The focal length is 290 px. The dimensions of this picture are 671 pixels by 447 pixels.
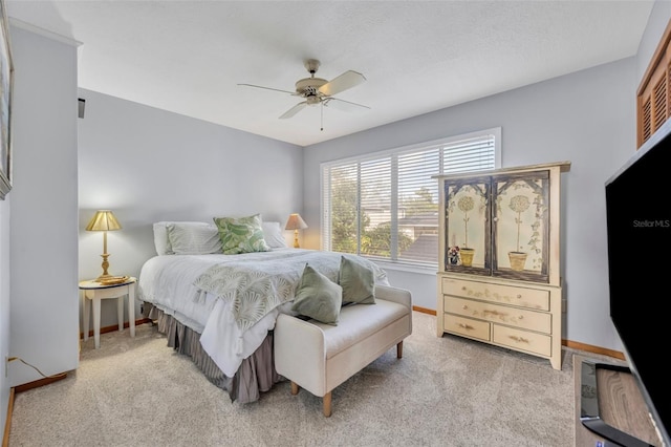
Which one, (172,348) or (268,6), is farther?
(172,348)

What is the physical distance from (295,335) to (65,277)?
1.82 metres

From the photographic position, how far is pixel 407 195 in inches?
152

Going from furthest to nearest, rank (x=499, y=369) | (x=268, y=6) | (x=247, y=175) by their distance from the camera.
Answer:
1. (x=247, y=175)
2. (x=499, y=369)
3. (x=268, y=6)

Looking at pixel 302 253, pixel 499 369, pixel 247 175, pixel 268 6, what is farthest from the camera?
pixel 247 175

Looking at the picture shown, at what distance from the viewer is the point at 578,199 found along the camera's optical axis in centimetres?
261

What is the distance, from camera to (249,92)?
9.80ft

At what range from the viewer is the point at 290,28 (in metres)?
2.01

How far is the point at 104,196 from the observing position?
3.04 metres

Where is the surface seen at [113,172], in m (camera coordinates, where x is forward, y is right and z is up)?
(3.11, -2.37, 0.54)

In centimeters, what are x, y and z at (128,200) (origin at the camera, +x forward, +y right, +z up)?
(321, -228, 25)

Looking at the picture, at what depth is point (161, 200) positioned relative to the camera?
3477 millimetres

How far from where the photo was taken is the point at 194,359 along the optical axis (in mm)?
2400

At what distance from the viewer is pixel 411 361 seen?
245 cm

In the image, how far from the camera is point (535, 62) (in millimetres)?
2449

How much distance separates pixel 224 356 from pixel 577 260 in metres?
3.04

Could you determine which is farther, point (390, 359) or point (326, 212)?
point (326, 212)

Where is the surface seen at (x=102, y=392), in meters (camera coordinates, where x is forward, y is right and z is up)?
(2.01, -1.61, -1.17)

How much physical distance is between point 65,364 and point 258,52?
2.76m

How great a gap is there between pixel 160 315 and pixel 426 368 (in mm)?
2565

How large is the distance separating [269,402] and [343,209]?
3155mm

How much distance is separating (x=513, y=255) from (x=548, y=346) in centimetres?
76

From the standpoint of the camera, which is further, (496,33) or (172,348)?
(172,348)
